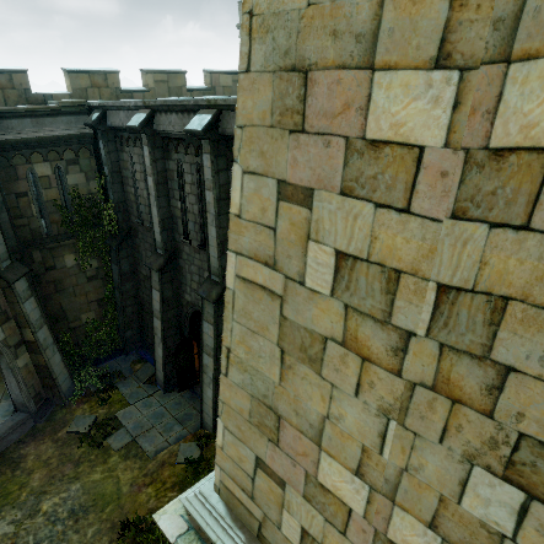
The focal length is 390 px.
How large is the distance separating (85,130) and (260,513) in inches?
571

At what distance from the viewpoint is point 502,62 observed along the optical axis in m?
1.95

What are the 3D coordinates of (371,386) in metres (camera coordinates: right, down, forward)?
(0.71, 0.84, 2.86)

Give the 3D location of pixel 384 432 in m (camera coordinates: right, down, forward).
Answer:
(0.82, 1.18, 2.86)

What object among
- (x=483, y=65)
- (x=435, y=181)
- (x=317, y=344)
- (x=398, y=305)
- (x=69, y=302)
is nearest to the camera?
(x=483, y=65)

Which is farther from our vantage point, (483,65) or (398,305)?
(398,305)

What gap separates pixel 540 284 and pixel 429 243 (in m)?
0.57

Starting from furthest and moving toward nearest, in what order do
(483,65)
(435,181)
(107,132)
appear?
(107,132), (435,181), (483,65)

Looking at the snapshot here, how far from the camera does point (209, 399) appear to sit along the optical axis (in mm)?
12636

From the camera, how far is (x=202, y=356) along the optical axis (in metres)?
12.4

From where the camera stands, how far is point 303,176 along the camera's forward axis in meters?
2.91

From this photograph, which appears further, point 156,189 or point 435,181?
point 156,189

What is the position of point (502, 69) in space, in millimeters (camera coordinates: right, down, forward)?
(1055, -925, 1959)

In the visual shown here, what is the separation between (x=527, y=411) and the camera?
216cm

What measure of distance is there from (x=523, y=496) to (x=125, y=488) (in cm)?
1193

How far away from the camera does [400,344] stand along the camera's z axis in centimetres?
262

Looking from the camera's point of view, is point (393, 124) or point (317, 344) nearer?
point (393, 124)

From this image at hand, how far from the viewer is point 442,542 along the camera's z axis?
270 cm

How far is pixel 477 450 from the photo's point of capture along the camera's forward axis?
2401 millimetres

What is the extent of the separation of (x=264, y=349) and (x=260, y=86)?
2.20m

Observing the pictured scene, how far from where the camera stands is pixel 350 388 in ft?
9.87

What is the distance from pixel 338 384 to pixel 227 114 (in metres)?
8.04

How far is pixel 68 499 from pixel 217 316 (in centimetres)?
708
